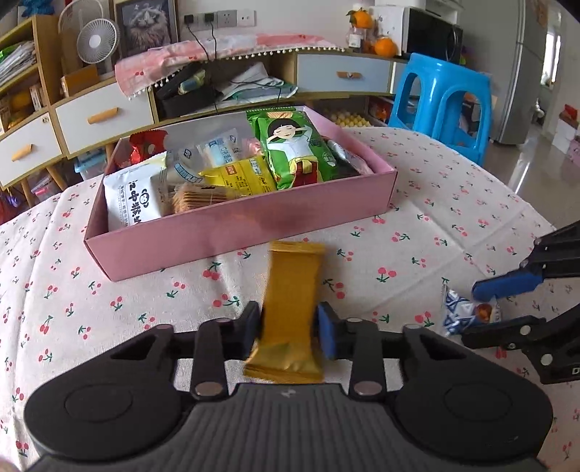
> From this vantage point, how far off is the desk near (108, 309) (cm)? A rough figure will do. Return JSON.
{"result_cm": 16}
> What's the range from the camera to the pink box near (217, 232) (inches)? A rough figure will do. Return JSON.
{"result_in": 7}
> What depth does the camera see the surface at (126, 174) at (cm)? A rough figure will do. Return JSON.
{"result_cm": 19}
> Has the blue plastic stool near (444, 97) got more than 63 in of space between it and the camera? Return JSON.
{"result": false}
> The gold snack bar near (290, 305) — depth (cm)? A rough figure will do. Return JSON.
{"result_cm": 15}
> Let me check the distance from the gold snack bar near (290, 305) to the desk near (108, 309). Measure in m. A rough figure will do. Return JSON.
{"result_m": 0.13}
